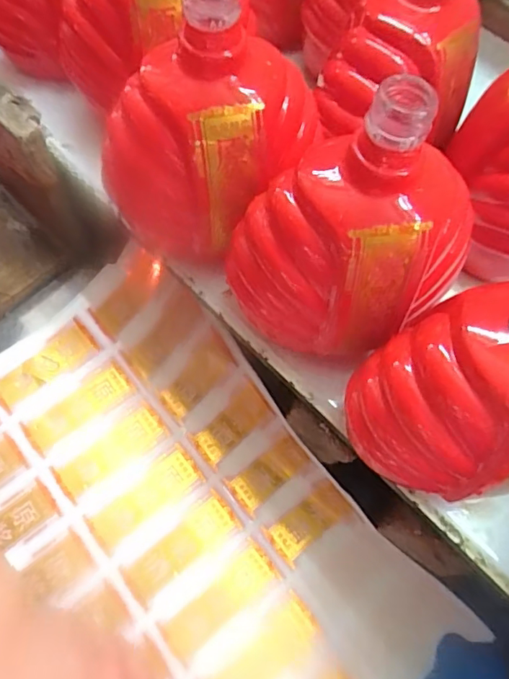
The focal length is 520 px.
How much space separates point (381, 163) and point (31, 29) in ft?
0.968

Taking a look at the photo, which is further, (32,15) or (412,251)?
(32,15)

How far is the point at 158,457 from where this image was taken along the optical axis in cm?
42.1

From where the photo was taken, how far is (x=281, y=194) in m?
0.249

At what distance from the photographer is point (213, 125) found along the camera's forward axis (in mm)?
259

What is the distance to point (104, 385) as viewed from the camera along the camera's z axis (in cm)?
43.9

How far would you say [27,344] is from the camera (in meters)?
0.456

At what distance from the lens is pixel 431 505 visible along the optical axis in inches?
11.54

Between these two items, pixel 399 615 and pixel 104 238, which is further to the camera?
pixel 104 238

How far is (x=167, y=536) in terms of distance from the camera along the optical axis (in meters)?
0.401

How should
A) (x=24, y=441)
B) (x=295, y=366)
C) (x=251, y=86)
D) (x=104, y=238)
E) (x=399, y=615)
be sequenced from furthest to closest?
(x=104, y=238), (x=24, y=441), (x=399, y=615), (x=295, y=366), (x=251, y=86)

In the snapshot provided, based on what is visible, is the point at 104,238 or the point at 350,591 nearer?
the point at 350,591

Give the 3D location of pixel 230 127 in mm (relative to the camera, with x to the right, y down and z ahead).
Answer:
(-12, -105, 261)

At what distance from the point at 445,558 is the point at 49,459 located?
297mm

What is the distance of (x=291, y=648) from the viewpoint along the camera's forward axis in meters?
0.374

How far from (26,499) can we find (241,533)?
167 millimetres

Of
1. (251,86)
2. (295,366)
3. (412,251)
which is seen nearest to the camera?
(412,251)

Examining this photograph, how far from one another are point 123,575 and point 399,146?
343 mm

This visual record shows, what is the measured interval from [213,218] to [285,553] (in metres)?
0.257

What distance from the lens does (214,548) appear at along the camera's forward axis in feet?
1.310

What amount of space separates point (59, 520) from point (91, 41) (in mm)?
334

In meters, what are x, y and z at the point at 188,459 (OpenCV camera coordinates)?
(-0.053, 0.097, 0.421)

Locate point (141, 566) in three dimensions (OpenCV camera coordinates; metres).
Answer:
(-0.084, 0.170, 0.390)
